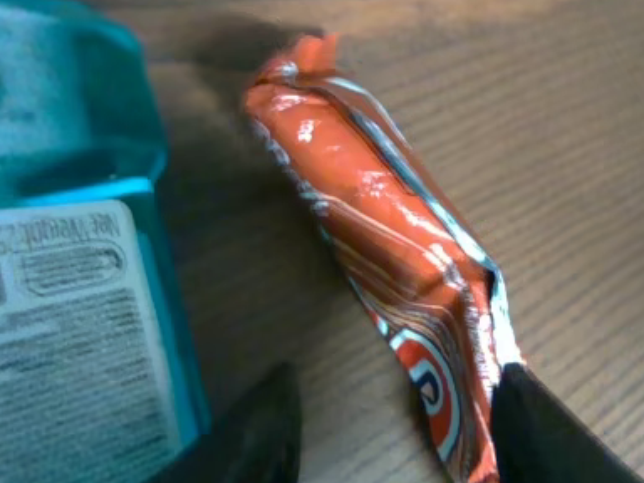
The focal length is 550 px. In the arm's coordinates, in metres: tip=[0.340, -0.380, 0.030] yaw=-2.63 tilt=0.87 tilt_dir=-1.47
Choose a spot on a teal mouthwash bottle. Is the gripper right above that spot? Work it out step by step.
Teal mouthwash bottle: at (29, 389)
Spot straight below the gripper: (323, 389)
Gap right in the image ~ -0.054 m
Gap up in the image ~ 0.000 m
Image right, in the arm's axes = (cos(yaw), sin(yaw)) = (cos(-2.63), sin(-2.63)) = (-0.872, -0.490)
Image up, in the arm's axes = (-sin(yaw), cos(yaw)) = (0.490, -0.872)
Move = gap right * image right + gap up * image up = -0.054 * (-0.872, -0.490) + 0.000 * (0.490, -0.872) = (0.047, 0.026) m
Target = tip + move = (0.340, -0.380) + (0.047, 0.026) = (0.387, -0.354) m
Length of the move = sqrt(0.047**2 + 0.026**2) = 0.054 m
Lined up (within 0.02 m)? 0.054 >= 0.02, so no
